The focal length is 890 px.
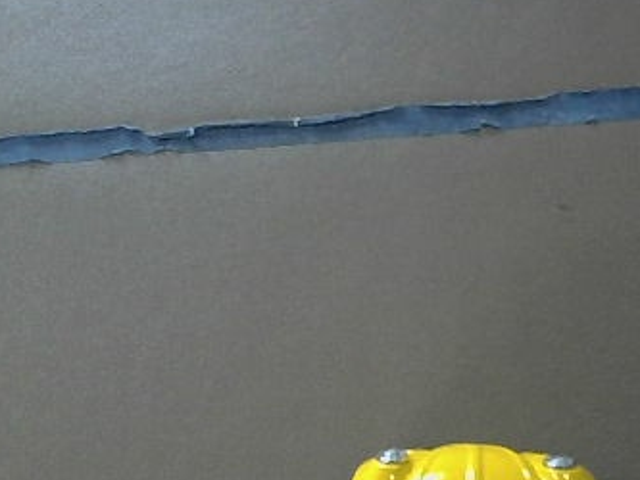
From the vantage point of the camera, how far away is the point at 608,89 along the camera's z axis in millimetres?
216

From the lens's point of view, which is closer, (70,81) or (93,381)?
(93,381)

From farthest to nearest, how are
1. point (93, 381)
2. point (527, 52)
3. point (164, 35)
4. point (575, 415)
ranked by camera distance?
point (164, 35)
point (527, 52)
point (93, 381)
point (575, 415)

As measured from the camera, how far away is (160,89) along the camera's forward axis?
23.7cm

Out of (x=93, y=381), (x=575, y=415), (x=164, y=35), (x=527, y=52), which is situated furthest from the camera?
(x=164, y=35)

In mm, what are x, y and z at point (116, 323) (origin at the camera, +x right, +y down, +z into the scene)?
(-46, 19, 209)

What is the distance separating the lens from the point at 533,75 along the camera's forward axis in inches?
8.71

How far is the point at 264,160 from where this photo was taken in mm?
222

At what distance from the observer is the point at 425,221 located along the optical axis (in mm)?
208

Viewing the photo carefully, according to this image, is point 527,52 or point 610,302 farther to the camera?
point 527,52

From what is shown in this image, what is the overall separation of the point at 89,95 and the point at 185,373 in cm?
8.3

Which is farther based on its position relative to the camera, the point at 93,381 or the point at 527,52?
the point at 527,52

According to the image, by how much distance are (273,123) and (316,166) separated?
0.056ft

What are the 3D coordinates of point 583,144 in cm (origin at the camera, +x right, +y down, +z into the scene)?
(6.3, -2.3, 21.0)

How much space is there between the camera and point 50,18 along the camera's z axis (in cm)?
25.3

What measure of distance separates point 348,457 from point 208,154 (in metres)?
0.08

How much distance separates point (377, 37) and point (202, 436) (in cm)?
11.0

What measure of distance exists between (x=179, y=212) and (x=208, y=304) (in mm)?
26

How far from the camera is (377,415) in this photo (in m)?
0.19

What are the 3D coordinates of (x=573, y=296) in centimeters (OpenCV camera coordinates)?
(5.6, 1.3, 19.4)

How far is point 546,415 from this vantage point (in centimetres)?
18.4

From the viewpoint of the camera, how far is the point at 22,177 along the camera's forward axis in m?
0.23
